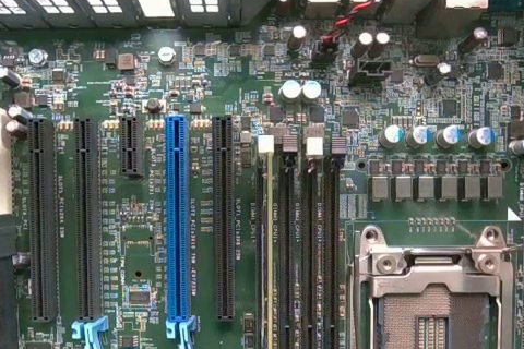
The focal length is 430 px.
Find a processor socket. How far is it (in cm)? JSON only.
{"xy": [432, 311], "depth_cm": 19.9}
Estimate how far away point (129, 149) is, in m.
0.192
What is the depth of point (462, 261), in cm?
19.8
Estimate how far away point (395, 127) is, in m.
0.193
